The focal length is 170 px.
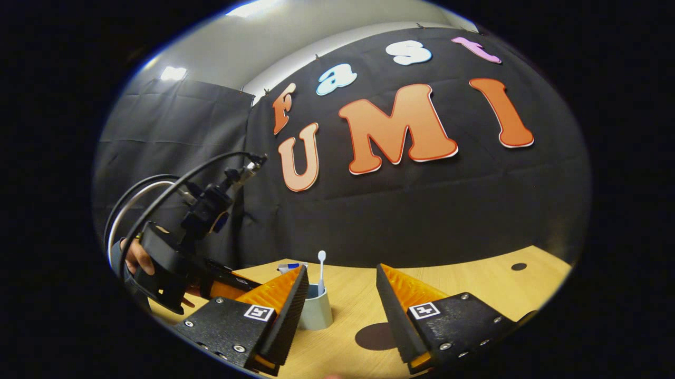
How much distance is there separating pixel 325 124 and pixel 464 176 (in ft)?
1.792

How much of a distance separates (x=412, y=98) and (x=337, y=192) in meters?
0.455

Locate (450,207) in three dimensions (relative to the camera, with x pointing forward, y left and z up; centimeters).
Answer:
(39.3, -30.0, -4.1)

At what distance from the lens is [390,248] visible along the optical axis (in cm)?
50.6

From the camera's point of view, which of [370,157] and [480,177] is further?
[370,157]

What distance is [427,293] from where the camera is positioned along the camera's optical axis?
83 mm

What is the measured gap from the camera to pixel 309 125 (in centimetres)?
69.1

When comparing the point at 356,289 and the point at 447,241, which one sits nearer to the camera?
the point at 356,289

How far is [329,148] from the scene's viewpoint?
2.053 feet

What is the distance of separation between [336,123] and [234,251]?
3.227 ft

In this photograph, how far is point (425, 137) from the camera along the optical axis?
40.9 centimetres

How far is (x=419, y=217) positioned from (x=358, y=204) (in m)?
0.208

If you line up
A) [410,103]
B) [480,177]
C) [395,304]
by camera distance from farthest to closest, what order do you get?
1. [410,103]
2. [480,177]
3. [395,304]

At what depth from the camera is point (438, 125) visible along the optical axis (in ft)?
1.246

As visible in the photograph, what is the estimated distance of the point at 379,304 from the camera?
10.66 inches

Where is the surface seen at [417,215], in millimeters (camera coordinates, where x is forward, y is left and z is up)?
(452, -224, -68)

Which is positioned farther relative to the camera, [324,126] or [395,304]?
[324,126]

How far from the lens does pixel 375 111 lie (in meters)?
0.491

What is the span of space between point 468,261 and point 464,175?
0.288 metres

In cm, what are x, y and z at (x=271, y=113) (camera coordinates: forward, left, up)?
(89.6, 43.7, 57.8)

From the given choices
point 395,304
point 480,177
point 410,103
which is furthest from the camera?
point 410,103

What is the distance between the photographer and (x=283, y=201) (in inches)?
32.46

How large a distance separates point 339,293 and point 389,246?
0.803 feet
